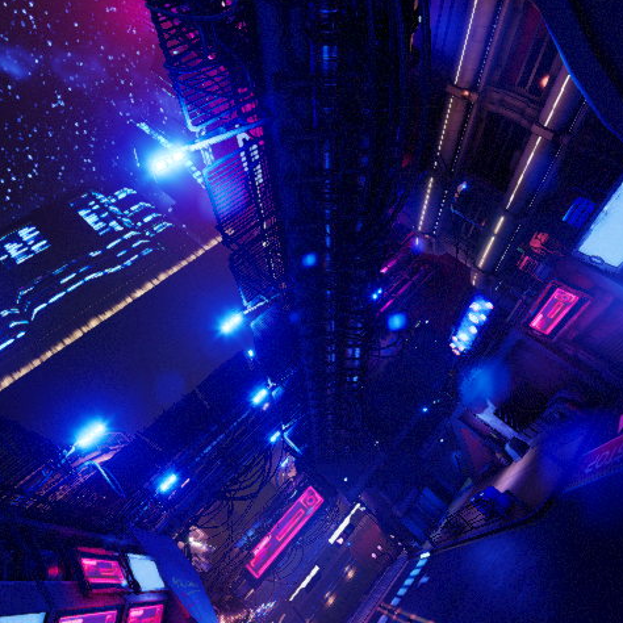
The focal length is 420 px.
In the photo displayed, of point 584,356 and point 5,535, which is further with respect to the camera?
point 584,356

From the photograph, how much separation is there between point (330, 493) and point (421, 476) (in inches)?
371

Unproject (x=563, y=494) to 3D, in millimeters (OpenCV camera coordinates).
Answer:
(9182, 6611, 14923)

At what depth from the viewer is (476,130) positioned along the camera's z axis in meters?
20.9

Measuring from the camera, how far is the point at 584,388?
18039mm

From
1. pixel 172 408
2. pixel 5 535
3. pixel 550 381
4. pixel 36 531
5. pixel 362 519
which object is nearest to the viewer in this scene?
pixel 5 535

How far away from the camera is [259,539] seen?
5745cm

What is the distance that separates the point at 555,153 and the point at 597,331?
8.21 metres

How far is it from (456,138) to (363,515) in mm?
74984

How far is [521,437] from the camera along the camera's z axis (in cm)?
2423

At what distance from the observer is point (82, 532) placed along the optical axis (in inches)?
690

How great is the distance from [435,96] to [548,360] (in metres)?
14.8

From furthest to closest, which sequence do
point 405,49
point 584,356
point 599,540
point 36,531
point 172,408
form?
point 172,408 > point 584,356 > point 36,531 > point 599,540 > point 405,49

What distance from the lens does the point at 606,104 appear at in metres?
8.95

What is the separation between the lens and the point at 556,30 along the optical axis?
28.7ft

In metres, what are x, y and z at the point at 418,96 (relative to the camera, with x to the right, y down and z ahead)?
(6.04, -12.02, 22.32)

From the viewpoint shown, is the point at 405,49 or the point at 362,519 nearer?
the point at 405,49

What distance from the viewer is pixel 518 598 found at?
41.5ft

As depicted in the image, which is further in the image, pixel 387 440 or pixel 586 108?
pixel 387 440

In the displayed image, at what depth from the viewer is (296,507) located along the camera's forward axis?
2335 inches

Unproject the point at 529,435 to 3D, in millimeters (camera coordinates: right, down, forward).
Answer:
(12539, 7054, 23523)

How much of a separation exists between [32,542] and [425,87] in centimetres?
1731

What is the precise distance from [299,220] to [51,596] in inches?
517
